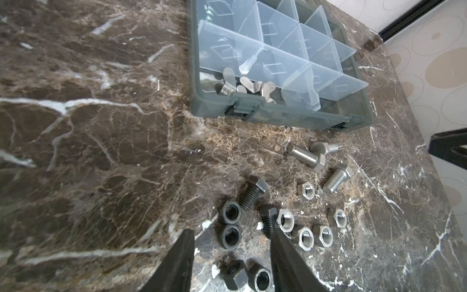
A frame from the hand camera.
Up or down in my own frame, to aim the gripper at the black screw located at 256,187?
To aim directly at the black screw located at 256,187, the end effector must shift, in its own frame, down.

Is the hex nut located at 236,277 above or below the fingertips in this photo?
The hex nut located at 236,277 appears below the fingertips in the photo.

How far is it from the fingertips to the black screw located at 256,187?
My estimate: 8.6 centimetres.

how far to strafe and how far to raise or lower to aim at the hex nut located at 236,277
It needs 0.4 centimetres to the right and 7.0 centimetres down.

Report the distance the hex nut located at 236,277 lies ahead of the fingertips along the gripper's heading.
Looks like 1.5 centimetres.

